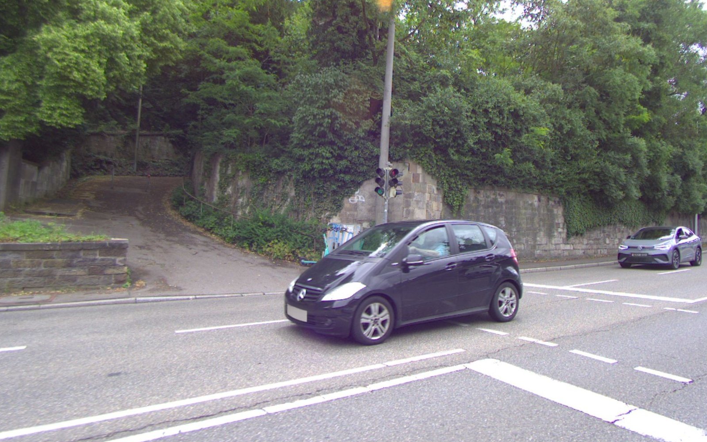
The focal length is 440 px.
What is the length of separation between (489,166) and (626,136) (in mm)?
8814

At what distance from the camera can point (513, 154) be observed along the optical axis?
1706cm

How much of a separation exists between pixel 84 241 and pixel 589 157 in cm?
1978

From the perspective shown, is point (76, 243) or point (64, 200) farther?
point (64, 200)

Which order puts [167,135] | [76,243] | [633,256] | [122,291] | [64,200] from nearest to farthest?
1. [122,291]
2. [76,243]
3. [64,200]
4. [633,256]
5. [167,135]

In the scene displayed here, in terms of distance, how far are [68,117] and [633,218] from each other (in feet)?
90.4

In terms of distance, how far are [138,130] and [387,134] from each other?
2278 cm

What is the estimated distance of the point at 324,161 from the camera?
48.8 ft

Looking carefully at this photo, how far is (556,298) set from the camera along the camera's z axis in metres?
8.59

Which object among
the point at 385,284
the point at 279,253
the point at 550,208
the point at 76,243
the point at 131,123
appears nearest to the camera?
the point at 385,284

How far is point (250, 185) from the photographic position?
1655 cm

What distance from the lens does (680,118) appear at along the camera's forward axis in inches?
1081

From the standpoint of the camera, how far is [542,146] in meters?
18.1

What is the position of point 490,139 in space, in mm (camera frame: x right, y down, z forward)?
(5214, -2984, 16647)

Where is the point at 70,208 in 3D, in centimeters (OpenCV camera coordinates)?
(-977, -42, 1501)

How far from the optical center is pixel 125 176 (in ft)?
78.8

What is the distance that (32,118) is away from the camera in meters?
11.6

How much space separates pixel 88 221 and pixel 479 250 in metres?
12.9

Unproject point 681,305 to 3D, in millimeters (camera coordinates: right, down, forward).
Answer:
(5764, 1430, 7718)

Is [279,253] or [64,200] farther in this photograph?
[64,200]

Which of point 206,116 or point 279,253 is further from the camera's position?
point 206,116

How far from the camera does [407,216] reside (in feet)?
49.1

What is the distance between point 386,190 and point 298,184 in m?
3.54
